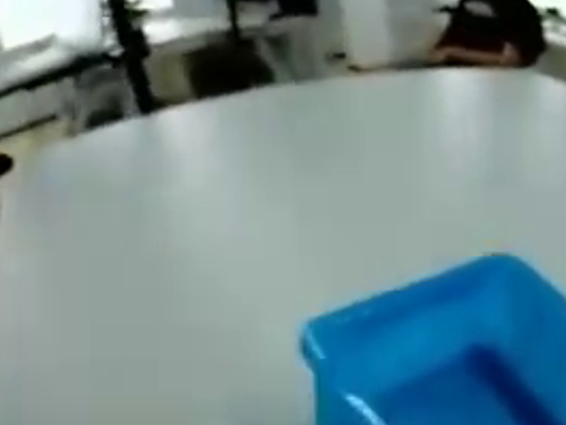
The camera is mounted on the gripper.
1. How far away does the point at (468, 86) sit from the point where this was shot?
Around 753 millimeters.
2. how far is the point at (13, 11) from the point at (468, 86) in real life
I'd say 3760 millimeters.
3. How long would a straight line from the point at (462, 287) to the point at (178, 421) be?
Roughly 145 millimeters in a straight line.
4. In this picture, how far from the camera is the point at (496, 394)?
That's 192 millimeters.
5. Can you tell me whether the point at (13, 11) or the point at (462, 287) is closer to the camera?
The point at (462, 287) is the nearer one.
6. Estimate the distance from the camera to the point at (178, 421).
Depth: 184 millimeters.
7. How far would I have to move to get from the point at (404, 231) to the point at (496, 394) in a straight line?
About 150 millimeters.
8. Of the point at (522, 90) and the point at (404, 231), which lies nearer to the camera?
Pretty sure it's the point at (404, 231).
